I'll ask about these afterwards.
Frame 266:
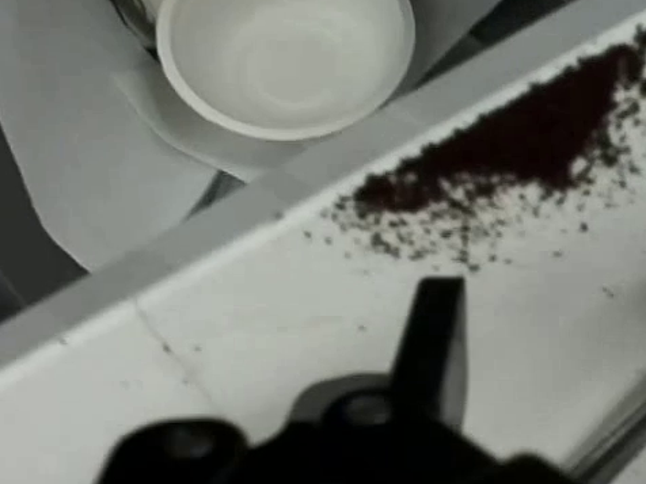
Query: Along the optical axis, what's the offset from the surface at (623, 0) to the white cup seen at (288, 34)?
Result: 48 centimeters
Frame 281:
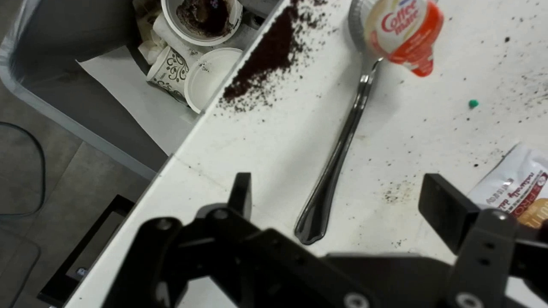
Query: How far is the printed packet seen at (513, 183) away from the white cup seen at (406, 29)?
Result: 14 centimeters
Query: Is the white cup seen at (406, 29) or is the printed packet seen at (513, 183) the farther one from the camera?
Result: the printed packet
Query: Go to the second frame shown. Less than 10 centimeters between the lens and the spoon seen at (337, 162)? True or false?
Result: false
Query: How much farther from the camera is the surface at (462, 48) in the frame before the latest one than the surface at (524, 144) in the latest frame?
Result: 43 centimeters
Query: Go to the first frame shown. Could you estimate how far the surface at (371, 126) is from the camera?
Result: 21 centimeters
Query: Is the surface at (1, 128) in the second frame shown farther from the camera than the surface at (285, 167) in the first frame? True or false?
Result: true
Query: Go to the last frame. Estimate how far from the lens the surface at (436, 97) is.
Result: 19 centimeters
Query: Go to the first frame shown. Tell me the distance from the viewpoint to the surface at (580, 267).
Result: 20 centimeters
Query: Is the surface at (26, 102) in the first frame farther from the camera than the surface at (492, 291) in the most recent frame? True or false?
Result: true
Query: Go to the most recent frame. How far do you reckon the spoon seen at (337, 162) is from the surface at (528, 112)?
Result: 13 centimeters
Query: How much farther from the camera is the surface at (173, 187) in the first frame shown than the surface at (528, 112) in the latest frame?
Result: 46 centimeters
